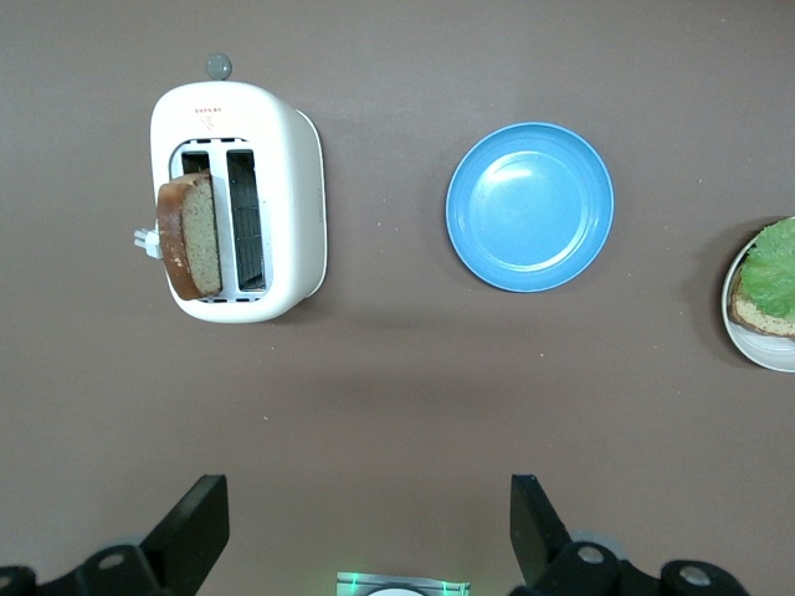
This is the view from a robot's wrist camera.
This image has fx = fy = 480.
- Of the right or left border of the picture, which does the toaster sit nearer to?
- Left.
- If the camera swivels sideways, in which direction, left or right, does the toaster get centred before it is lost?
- Left.
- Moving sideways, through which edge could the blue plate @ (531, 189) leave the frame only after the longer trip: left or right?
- Left.
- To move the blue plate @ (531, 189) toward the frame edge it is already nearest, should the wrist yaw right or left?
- Left.
